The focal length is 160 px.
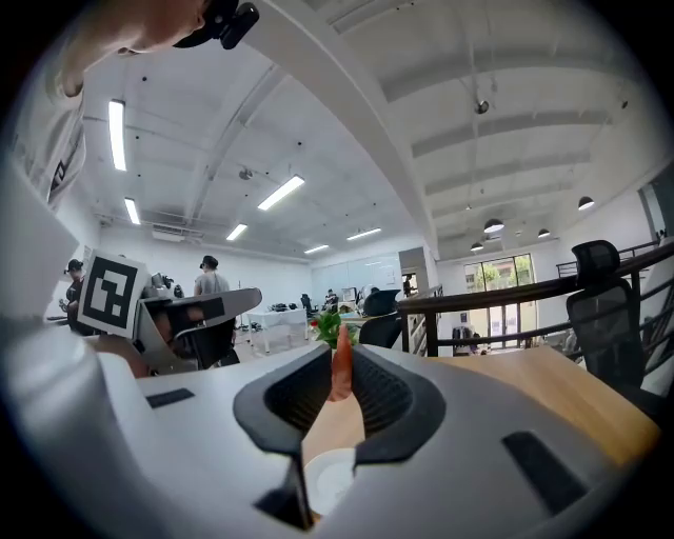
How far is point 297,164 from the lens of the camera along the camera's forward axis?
2.953 metres

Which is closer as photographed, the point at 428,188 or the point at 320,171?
the point at 320,171

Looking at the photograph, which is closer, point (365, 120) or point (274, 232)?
point (365, 120)

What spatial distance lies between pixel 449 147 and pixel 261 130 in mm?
3634

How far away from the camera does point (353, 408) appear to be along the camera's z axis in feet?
1.306

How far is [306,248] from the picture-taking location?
23.055 feet

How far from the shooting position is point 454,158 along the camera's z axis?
273.2 cm

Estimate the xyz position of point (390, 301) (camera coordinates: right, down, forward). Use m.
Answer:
(0.333, 0.220, 1.012)

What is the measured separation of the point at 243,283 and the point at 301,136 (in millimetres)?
5324

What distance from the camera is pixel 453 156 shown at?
105.36 inches

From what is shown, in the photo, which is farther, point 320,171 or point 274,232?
point 274,232

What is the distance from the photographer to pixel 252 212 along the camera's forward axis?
4.456 meters

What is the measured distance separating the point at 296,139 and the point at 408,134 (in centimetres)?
206.5

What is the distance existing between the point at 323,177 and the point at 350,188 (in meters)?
0.816

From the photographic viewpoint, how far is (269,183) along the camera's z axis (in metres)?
3.379

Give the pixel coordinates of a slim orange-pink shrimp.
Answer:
(342,362)

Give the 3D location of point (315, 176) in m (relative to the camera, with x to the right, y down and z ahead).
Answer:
(-0.563, -2.139, 3.375)

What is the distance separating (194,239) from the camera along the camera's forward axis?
3.902 meters
